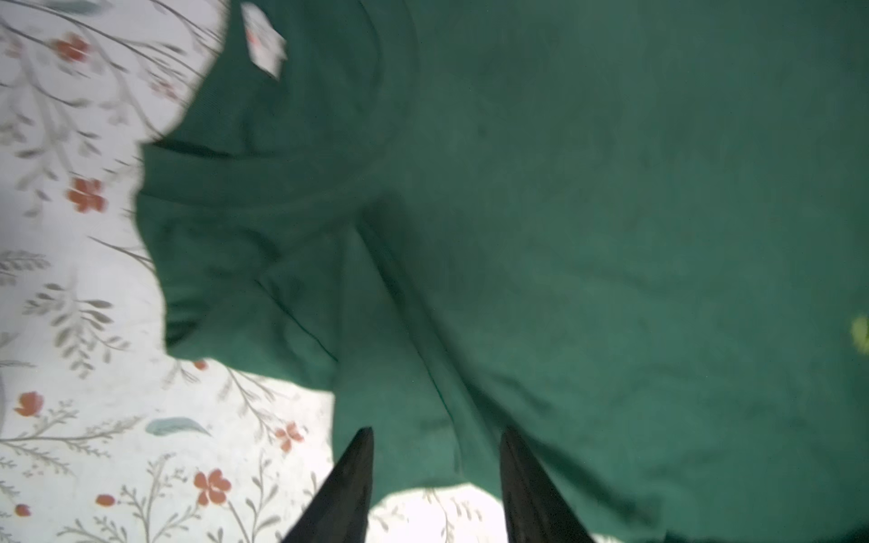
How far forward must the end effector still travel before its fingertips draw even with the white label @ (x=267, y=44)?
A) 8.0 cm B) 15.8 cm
B
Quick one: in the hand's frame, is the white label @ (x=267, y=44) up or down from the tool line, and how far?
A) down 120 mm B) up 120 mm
B
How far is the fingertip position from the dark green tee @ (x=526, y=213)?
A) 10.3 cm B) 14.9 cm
B
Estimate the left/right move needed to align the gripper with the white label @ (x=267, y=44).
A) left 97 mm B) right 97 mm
A
